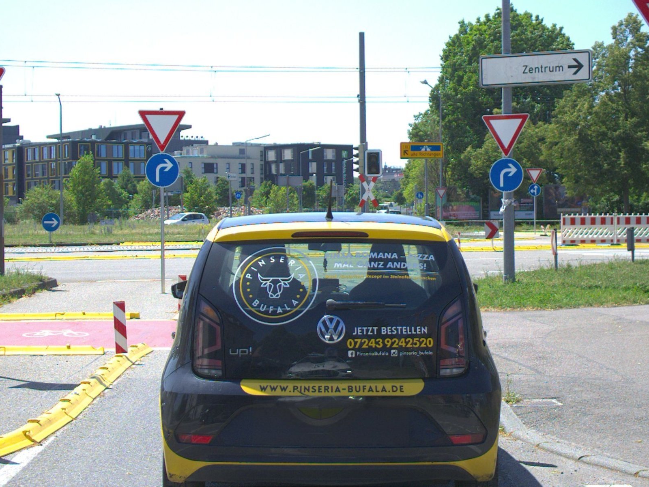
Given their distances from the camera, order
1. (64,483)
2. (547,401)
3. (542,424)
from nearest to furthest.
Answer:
(64,483), (542,424), (547,401)

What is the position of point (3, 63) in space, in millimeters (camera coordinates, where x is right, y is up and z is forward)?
(-3036, 1689, 13085)

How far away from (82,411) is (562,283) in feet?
49.3

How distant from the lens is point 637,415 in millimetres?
9638

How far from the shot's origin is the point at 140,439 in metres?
9.22

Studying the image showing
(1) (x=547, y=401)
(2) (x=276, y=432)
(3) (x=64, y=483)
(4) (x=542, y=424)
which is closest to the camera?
(2) (x=276, y=432)

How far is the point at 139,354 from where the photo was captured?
13.4 metres

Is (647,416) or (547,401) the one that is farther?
(547,401)

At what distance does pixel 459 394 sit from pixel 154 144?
61.7ft

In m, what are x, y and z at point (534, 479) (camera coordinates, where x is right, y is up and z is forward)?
(1.19, -1.33, 7.88)

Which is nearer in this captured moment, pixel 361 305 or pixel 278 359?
pixel 278 359

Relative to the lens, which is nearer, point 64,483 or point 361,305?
point 361,305

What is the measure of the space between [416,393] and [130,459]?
279 cm

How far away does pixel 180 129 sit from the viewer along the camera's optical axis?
24.7 m

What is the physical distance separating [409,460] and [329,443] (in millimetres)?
353

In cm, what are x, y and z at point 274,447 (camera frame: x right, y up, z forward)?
(-21, -85, 585)

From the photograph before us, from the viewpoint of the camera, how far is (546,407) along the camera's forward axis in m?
10.1

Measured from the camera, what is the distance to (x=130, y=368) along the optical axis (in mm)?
13235

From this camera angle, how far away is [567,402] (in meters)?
10.4

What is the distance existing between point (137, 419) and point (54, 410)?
79 centimetres

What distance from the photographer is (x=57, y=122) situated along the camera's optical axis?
13.1 m

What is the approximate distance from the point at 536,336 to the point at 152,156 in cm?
1069

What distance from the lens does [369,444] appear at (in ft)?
19.6
